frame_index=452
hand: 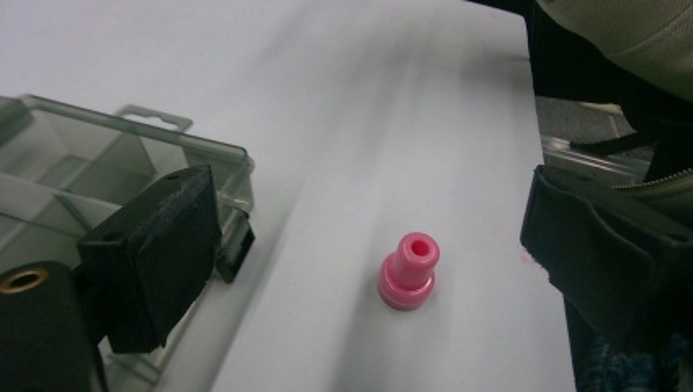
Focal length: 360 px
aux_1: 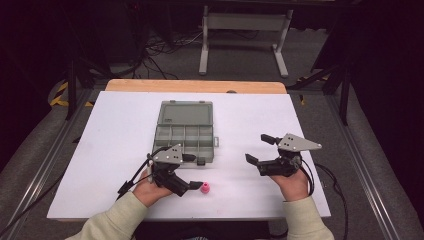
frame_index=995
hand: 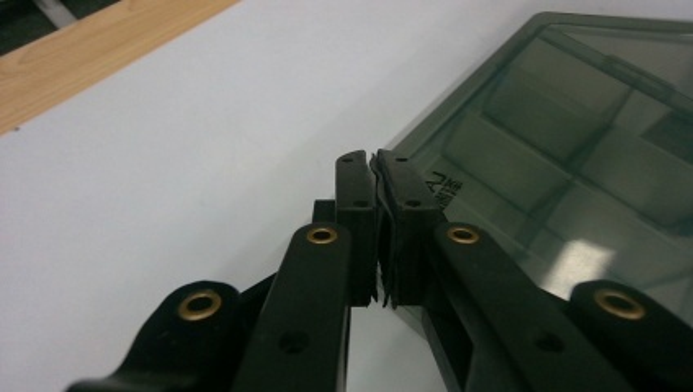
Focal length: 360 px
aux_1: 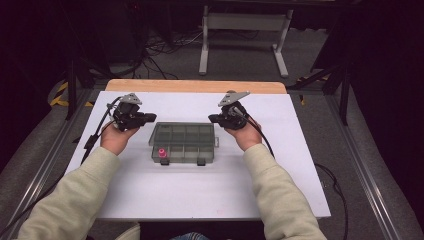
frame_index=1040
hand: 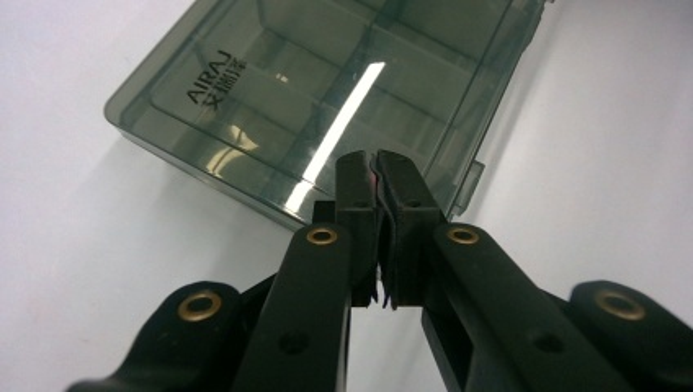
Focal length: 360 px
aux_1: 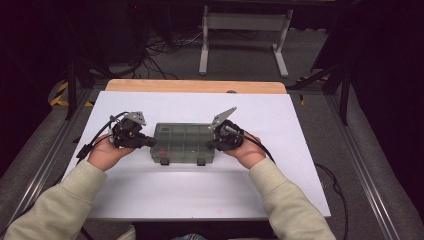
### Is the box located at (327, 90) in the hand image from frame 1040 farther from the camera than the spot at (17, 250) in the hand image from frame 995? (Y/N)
N

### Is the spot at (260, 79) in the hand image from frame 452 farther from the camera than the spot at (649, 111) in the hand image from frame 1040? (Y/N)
Y

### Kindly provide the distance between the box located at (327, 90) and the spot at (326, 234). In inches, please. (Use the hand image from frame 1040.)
4

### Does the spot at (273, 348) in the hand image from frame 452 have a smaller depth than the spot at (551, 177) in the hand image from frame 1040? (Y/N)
Y

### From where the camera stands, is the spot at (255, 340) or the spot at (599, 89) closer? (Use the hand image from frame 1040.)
spot at (255, 340)

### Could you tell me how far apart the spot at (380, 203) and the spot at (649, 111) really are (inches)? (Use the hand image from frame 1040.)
9

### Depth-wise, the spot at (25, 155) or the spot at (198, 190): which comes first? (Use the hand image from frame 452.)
spot at (198, 190)

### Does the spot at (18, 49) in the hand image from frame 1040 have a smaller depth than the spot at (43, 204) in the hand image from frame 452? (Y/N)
N

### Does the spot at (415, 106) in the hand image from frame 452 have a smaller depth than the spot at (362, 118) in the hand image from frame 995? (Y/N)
N

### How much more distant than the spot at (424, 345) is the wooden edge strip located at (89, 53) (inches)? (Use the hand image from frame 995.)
4

